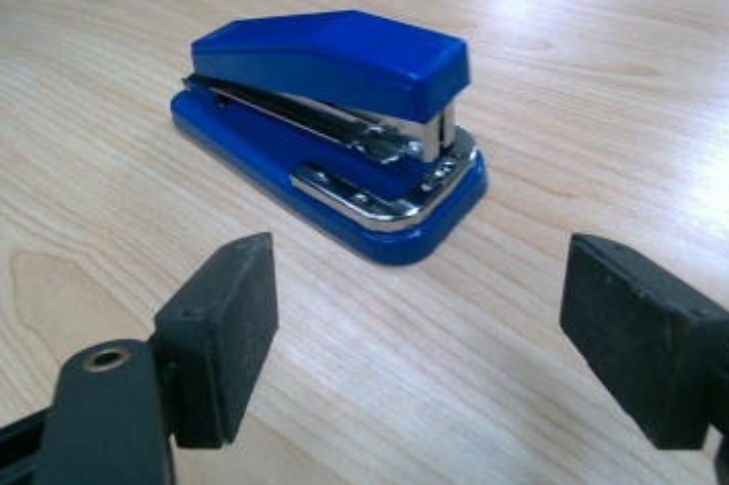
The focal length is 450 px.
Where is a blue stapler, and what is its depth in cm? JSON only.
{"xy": [290, 81], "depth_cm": 13.9}
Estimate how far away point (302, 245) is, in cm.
14.9
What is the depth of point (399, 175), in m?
0.142
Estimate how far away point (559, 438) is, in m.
0.106
